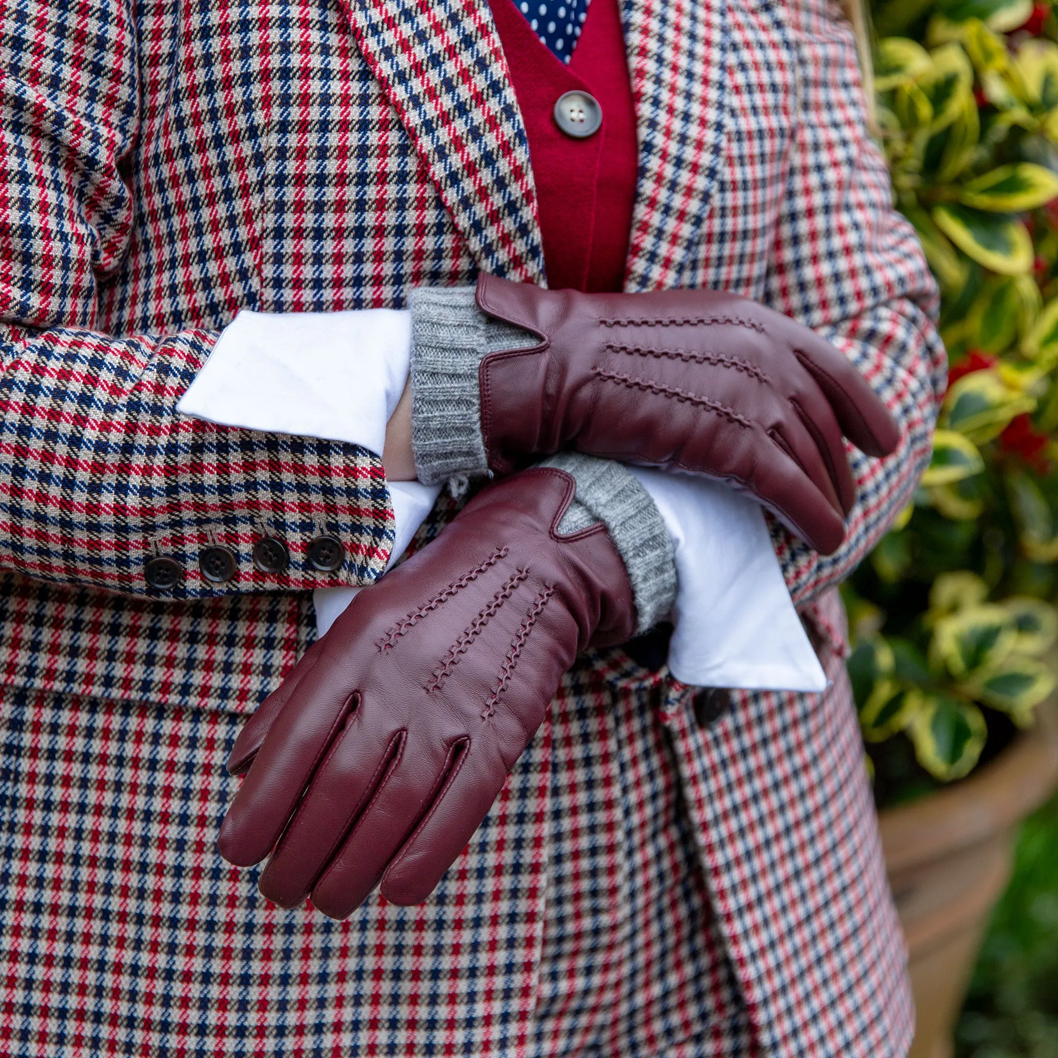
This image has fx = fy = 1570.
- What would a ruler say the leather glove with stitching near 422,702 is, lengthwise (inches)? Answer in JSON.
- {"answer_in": 9}
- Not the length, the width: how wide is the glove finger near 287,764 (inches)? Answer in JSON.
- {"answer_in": 1}
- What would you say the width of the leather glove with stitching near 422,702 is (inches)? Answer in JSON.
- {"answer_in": 4}
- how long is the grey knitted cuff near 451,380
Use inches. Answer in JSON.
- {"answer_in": 3}
